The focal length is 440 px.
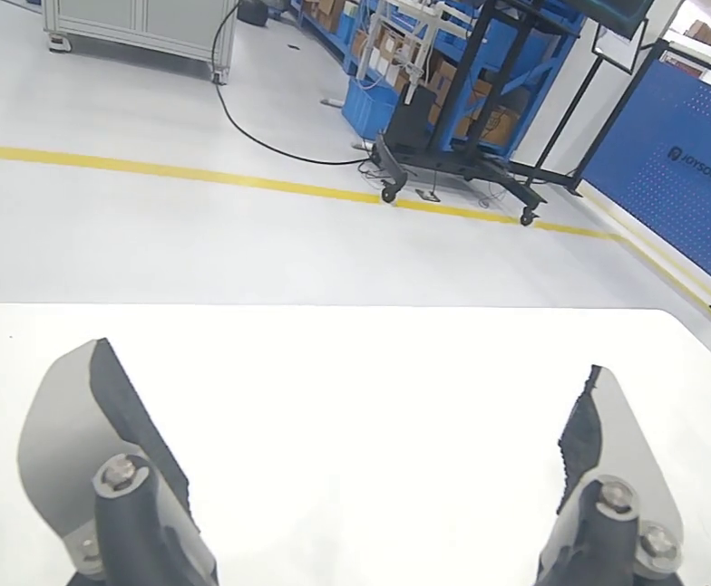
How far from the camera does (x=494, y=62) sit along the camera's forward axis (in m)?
2.61

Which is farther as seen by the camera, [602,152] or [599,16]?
[602,152]

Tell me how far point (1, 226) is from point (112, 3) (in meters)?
1.77

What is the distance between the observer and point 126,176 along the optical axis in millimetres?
1697

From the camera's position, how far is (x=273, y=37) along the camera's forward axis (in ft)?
14.59

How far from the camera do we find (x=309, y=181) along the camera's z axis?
84.89 inches

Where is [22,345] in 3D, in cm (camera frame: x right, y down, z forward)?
(-21.6, 3.3, 27.9)

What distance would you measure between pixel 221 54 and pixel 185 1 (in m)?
0.32

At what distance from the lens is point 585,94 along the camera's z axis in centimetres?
311.9

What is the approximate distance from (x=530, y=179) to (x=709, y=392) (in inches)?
120.70

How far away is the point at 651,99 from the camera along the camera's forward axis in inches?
122.01

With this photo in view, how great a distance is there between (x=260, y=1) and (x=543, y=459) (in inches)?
237.52

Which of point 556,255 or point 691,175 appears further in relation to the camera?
point 691,175

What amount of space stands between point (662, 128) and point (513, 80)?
46.30 inches

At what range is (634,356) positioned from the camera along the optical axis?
1.806 feet

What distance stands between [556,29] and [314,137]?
1350 mm

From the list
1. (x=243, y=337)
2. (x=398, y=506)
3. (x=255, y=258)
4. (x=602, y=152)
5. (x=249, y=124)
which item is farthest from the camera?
(x=602, y=152)

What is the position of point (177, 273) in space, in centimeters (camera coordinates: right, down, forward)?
(-54.3, -5.6, 135.5)

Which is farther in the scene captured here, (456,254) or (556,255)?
(556,255)

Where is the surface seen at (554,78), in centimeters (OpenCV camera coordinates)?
(130.1, -140.3, 292.3)

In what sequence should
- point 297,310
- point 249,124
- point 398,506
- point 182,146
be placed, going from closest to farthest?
point 398,506 → point 297,310 → point 182,146 → point 249,124

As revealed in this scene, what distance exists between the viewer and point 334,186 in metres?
2.20

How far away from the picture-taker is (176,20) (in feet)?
8.52
